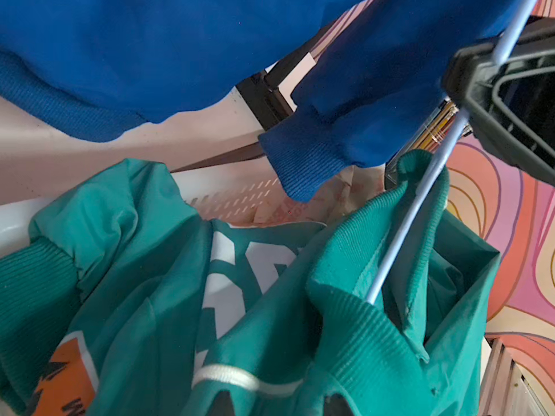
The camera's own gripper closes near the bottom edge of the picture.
Question: Please estimate how far the teal jacket lies ahead of the gripper tips along its pointing axis. (in cm) A rough figure will do. Number only.
Answer: 6

Question: The teal jacket right of the gripper?
Answer: No

